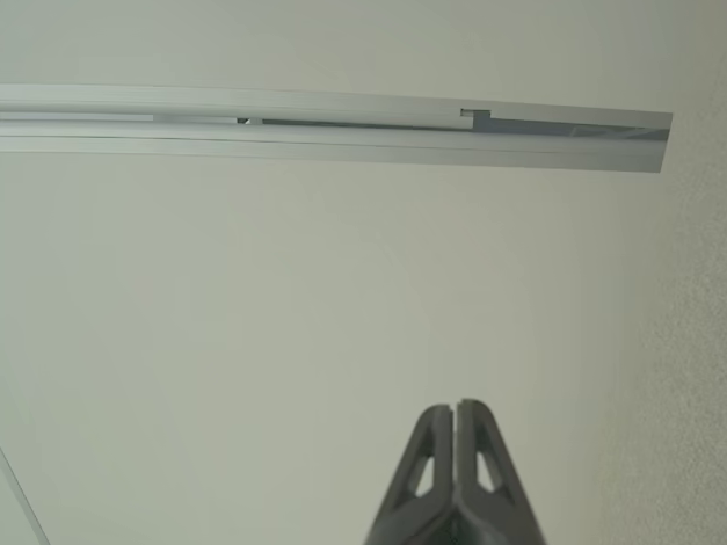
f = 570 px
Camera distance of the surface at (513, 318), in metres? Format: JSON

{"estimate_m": 0.787}

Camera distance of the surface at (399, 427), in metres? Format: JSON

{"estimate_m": 0.875}

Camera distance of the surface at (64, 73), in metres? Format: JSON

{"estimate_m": 0.734}

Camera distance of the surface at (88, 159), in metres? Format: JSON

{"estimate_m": 0.761}

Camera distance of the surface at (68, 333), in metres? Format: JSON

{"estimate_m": 0.873}

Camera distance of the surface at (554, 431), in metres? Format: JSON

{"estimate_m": 0.853}

